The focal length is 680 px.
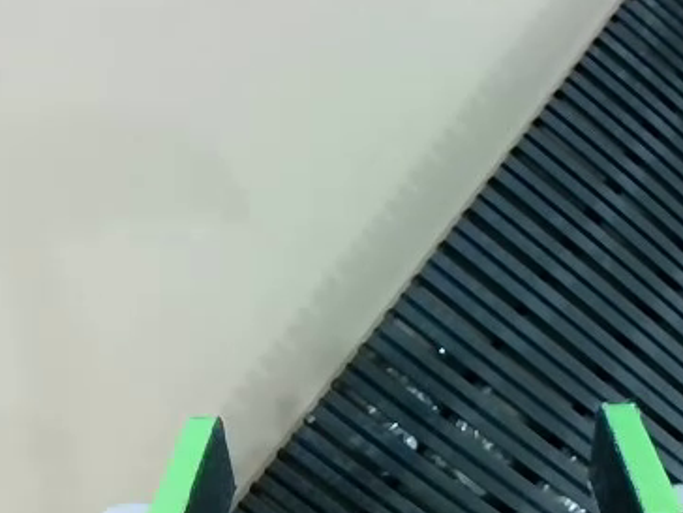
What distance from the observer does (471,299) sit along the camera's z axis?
242 mm

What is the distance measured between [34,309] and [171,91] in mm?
104

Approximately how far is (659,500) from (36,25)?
0.289 meters

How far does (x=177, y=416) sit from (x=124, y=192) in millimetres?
89

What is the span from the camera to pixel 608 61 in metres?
0.257

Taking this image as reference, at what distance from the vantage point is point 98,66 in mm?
266

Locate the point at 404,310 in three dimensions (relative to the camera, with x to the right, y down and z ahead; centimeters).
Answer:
(2.2, 1.9, 24.0)

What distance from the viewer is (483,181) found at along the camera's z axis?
26.8cm

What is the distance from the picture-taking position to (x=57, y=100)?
263 millimetres

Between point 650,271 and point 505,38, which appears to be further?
point 505,38

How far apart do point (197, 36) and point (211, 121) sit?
0.127ft

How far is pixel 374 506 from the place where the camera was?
0.755 feet

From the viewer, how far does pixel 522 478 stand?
233 mm

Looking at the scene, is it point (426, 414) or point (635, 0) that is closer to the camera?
point (426, 414)

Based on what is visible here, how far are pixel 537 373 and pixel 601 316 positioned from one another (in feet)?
0.110

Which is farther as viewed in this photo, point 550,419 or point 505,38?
point 505,38

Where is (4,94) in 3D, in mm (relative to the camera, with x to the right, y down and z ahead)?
(-146, -68, 262)

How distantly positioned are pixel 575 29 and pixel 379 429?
193mm

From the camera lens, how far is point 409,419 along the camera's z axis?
0.235 meters

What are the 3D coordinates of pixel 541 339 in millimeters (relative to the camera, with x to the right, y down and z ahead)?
(73, 31, 241)

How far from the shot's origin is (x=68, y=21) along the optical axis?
268mm
